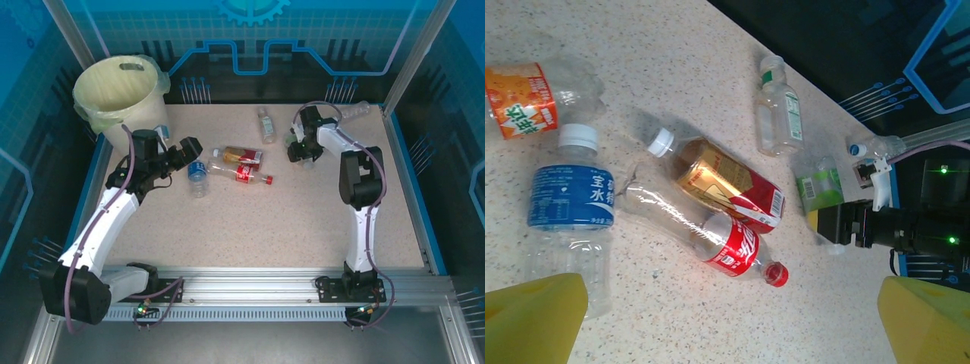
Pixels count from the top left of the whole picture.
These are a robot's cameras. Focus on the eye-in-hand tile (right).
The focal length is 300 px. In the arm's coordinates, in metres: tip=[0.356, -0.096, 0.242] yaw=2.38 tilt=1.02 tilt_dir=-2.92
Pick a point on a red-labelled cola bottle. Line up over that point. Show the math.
Red-labelled cola bottle: at (731, 246)
Spot straight below the gripper: (559, 281)
Offset right in the image ≈ 0.146 m
Offset up in the image ≈ 0.037 m
Image right, in the arm's axes = (cos(yaw), sin(yaw)) = (cos(2.38), sin(2.38)) = (-0.724, 0.690)
Image up, in the arm's axes = (-sin(yaw), cos(yaw)) = (-0.690, -0.724)
Move = offset right × image right + offset up × image up = 0.146 × (-0.724, 0.690) + 0.037 × (-0.690, -0.724) = (-0.131, 0.074) m
Target = tip + move = (0.356, -0.096) + (-0.131, 0.074) = (0.225, -0.022) m
Length of the move = √((-0.131)² + 0.074²) = 0.150 m
Lined up before the move (within 0.02 m)? 0.150 ≥ 0.02, so no
